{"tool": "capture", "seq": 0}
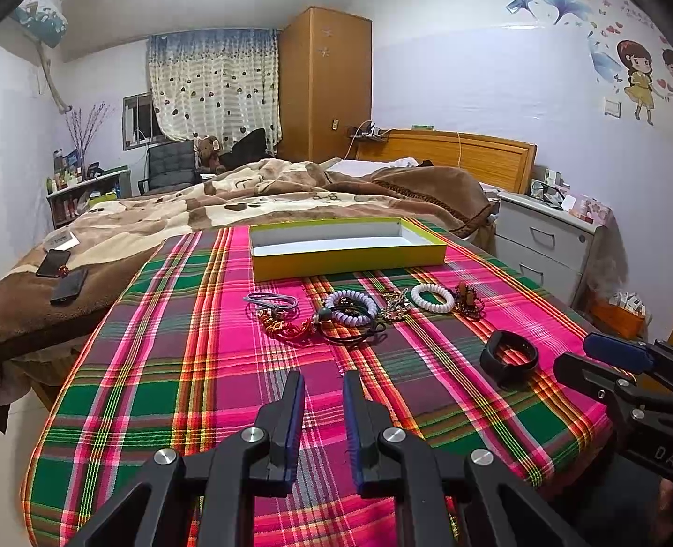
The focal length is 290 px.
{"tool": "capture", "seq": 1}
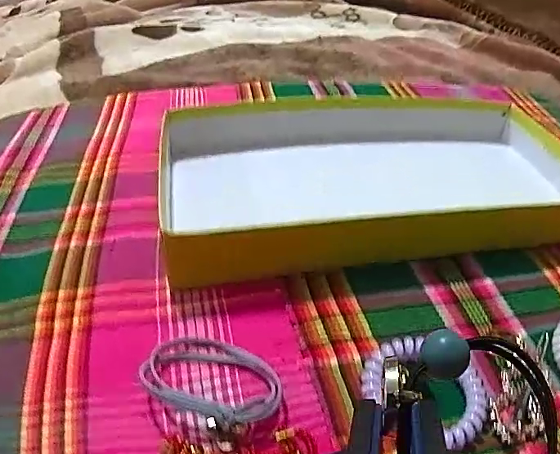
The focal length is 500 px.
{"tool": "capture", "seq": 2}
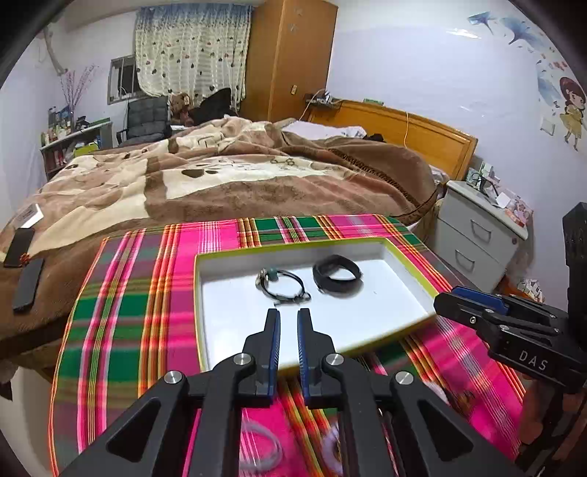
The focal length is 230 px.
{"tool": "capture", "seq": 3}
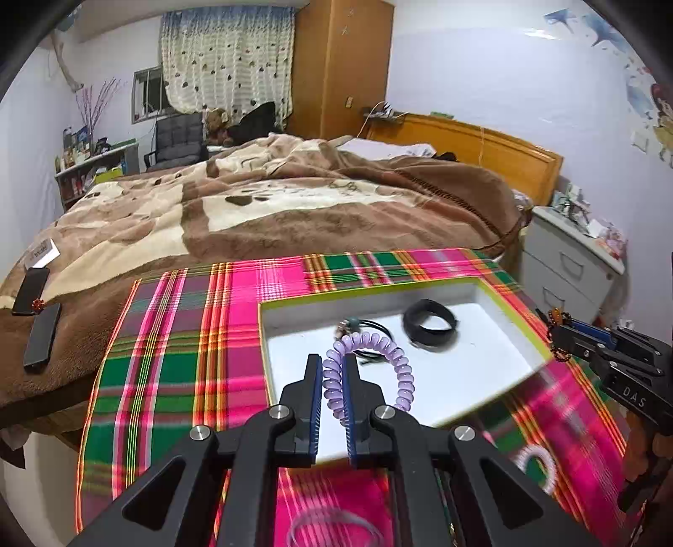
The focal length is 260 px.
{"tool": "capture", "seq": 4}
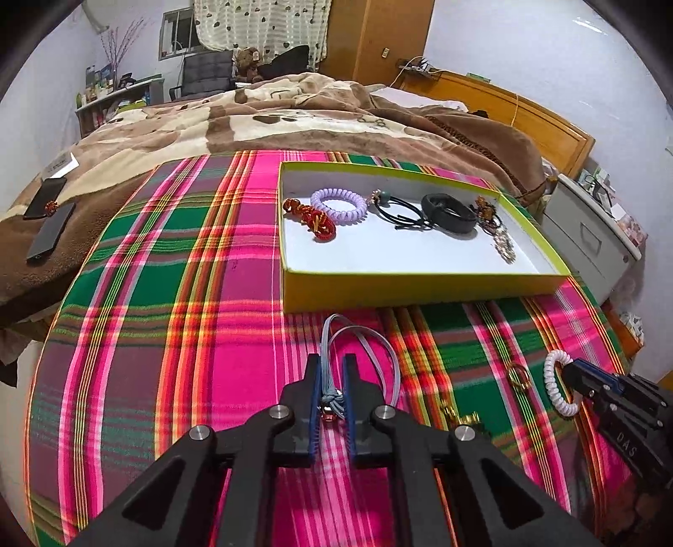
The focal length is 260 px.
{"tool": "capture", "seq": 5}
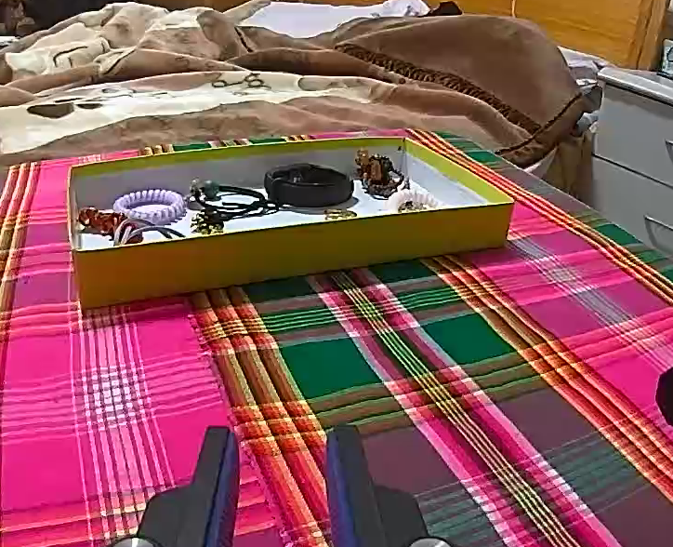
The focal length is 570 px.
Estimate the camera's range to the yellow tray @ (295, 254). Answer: about 31.8 centimeters
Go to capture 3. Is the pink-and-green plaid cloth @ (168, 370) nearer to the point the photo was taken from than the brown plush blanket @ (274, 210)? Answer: yes
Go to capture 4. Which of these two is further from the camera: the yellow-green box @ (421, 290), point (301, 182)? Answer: point (301, 182)
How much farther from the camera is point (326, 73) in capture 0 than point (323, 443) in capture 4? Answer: 176.9 centimeters
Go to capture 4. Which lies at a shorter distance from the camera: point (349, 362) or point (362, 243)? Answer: point (349, 362)
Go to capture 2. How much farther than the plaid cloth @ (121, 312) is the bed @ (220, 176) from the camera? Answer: about 46.2 centimeters
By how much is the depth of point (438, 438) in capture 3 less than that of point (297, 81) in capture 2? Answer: 147.1 centimeters
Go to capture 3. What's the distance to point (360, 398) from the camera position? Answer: about 8.7 centimeters
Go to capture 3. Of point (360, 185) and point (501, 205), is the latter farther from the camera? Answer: no
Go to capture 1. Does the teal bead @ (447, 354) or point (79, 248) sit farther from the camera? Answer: point (79, 248)
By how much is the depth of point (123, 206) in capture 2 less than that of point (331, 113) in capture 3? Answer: 110.0 centimeters
